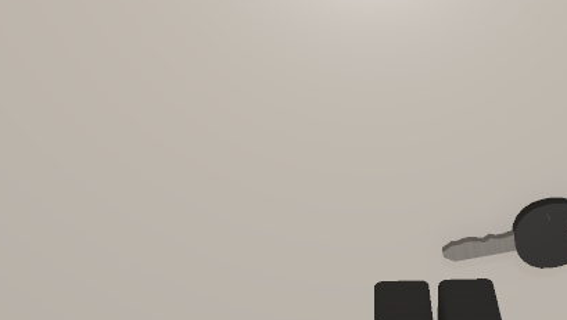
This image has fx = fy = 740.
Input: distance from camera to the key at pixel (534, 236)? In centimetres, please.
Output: 20.7
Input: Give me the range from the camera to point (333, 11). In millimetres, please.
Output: 184
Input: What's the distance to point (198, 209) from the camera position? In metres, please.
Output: 0.213
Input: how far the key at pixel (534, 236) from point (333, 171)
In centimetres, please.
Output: 6.1
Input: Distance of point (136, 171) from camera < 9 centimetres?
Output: no
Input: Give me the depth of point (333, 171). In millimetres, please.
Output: 205
